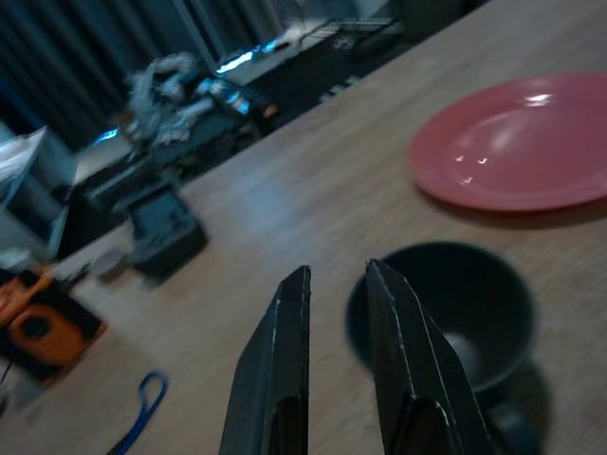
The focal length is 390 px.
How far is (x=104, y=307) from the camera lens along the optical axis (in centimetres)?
44.6

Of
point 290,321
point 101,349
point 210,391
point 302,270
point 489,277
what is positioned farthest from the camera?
point 101,349

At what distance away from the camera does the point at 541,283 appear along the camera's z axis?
0.852 feet

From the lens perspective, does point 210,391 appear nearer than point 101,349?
Yes

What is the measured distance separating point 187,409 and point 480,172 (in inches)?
12.56

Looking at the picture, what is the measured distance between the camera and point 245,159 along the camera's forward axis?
1.983 feet

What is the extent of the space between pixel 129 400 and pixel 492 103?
1.498 ft

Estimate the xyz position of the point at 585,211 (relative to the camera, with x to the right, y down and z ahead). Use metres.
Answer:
(0.202, -0.009, 0.290)

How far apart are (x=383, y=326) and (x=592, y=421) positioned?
0.592ft

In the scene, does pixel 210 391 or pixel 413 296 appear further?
pixel 210 391

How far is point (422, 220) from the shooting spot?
351mm

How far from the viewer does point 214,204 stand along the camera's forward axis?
0.532 meters

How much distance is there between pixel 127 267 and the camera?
19.36 inches

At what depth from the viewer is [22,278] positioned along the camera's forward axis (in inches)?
14.84

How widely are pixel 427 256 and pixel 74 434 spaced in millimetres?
316

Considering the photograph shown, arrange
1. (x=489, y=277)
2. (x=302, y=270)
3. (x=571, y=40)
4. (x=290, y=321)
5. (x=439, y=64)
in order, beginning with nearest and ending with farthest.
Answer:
(x=290, y=321) < (x=302, y=270) < (x=489, y=277) < (x=571, y=40) < (x=439, y=64)

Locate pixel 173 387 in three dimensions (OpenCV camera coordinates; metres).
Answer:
(-0.111, 0.132, 0.318)

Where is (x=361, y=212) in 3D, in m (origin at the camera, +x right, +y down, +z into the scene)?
(0.052, -0.012, 0.392)

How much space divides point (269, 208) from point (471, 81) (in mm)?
308

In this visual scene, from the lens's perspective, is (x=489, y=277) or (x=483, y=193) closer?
(x=489, y=277)

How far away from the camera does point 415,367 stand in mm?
69

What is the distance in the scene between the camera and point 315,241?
0.389 meters

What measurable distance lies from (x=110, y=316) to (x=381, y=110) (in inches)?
16.91
